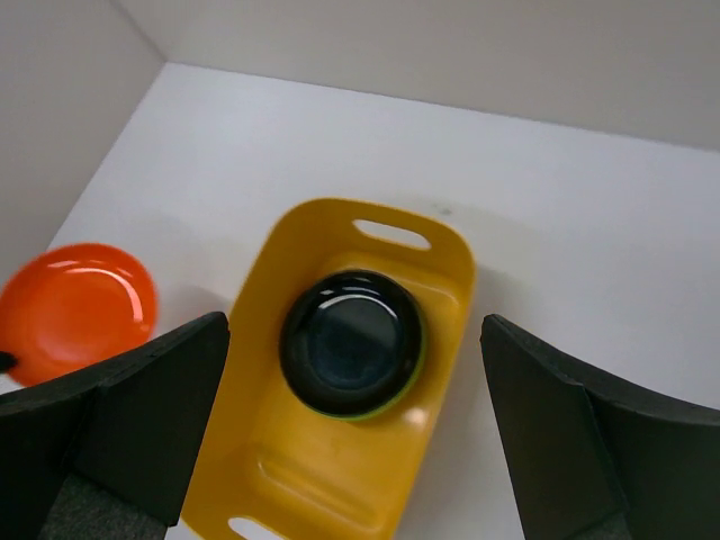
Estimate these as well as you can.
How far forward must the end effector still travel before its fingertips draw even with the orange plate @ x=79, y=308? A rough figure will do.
17 centimeters
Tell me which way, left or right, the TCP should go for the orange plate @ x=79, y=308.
left
